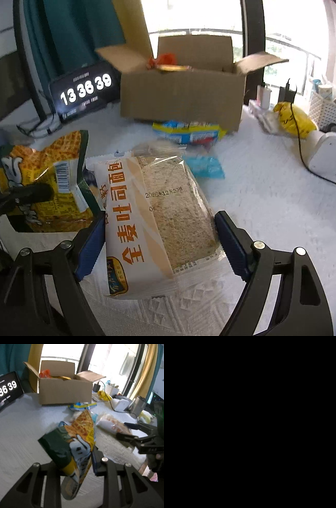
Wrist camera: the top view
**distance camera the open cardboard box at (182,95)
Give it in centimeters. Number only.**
29

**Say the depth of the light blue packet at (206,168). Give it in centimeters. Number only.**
21

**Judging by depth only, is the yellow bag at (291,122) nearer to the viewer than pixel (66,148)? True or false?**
False.

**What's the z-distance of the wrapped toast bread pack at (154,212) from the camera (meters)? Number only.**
0.11

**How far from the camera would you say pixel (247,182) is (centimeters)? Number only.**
23

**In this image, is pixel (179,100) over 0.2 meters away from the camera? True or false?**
True.

